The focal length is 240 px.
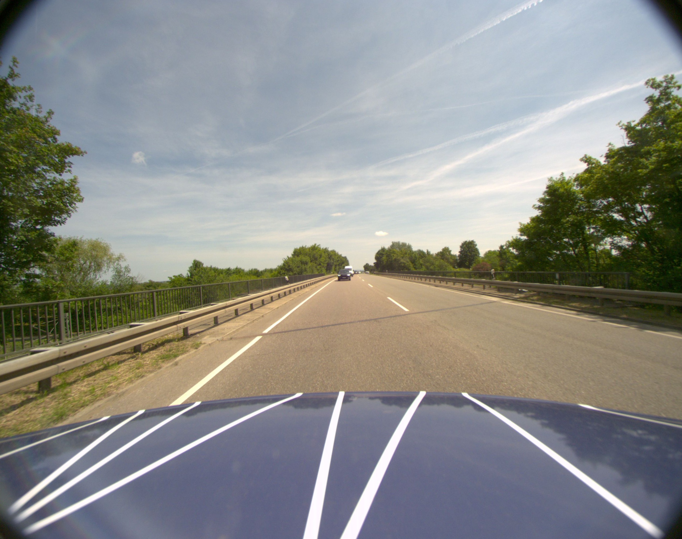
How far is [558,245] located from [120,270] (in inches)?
1924

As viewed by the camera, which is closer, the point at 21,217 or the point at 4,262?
the point at 4,262

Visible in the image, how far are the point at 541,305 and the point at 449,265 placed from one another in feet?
239

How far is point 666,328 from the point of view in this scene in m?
5.95

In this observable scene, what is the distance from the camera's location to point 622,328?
20.5ft

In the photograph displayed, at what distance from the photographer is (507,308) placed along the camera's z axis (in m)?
10.1

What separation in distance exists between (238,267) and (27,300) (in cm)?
6141

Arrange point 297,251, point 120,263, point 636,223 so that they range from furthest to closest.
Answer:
1. point 297,251
2. point 120,263
3. point 636,223

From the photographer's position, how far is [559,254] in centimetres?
1268

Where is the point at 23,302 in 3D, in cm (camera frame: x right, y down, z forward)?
(-935, 87, 702)

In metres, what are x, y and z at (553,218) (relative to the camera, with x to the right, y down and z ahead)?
(11.28, -2.88, 12.80)

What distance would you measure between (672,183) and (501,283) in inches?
350

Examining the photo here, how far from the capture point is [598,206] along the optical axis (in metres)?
11.1

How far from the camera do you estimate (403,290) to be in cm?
2001

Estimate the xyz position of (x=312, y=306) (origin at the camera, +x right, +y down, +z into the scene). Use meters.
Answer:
(-1.37, 1.59, 11.03)

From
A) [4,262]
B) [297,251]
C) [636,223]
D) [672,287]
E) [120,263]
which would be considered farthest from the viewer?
[297,251]

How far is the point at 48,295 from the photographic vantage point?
7.18 m

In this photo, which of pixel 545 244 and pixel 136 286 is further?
pixel 136 286

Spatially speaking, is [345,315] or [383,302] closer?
[345,315]

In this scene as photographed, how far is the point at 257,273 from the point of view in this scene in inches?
2859

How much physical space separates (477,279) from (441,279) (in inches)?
248

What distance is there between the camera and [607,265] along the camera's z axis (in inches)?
484

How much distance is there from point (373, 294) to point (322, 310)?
7.61 m
